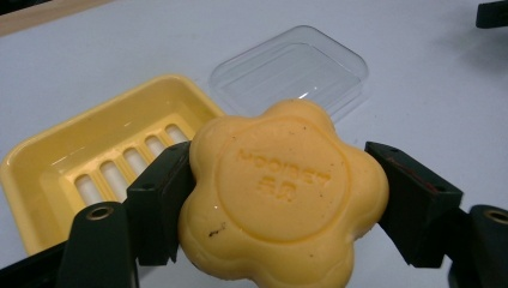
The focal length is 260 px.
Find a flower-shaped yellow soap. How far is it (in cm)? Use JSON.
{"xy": [288, 198], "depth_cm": 6.0}
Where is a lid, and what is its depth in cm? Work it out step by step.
Pixel: (301, 66)
Endpoints: (217, 67), (366, 77)
Size in the image = √((366 − 217)² + (77 − 67)²) = 149 px
True size ≈ 14.8 cm
Distance = focal length × true size ÷ size in the image = 260 × 14.8 ÷ 149 = 25.8 cm
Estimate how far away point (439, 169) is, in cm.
20.0
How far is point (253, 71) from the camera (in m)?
0.26
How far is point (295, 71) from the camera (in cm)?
25.7
